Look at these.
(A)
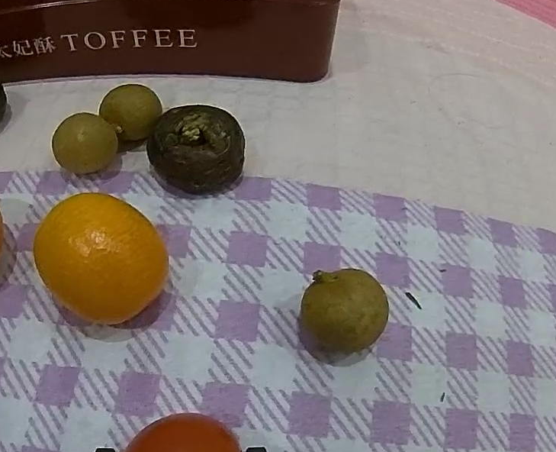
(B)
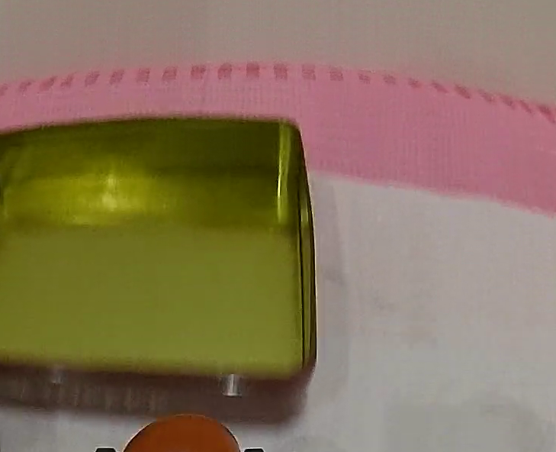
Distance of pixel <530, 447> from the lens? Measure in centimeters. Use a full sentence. The estimated depth of pixel <530, 447> from the camera is 20.6 cm.
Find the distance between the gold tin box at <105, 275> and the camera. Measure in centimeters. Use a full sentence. The range from the camera to the gold tin box at <105, 275> is 26.4 cm.
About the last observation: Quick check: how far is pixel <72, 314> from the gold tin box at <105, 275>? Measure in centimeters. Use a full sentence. The distance separating pixel <72, 314> and the gold tin box at <105, 275> is roughly 3.2 cm.
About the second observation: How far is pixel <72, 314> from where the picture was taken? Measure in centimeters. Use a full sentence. The camera is separated from pixel <72, 314> by 24.2 cm.
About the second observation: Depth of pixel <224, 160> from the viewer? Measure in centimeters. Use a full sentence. The camera sees pixel <224, 160> at a depth of 31.7 cm.
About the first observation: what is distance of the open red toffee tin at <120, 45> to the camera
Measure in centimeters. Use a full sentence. The camera sees the open red toffee tin at <120, 45> at a depth of 19.5 cm.
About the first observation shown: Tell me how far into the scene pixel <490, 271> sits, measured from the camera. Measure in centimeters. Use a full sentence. From the look of it, pixel <490, 271> is 16.8 cm from the camera.
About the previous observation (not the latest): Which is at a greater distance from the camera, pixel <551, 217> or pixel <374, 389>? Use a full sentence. From the camera's viewpoint, the farther of pixel <551, 217> and pixel <374, 389> is pixel <551, 217>.
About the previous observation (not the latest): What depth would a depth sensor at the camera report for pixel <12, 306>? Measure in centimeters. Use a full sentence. Seen from the camera, pixel <12, 306> lies at a depth of 13.5 cm.
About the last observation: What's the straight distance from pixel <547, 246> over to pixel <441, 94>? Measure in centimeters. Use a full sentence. In the real scene, pixel <547, 246> and pixel <441, 94> are separated by 18.6 cm, point to point.
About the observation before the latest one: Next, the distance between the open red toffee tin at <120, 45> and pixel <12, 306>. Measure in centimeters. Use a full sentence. The open red toffee tin at <120, 45> and pixel <12, 306> sit about 12.6 cm from each other.
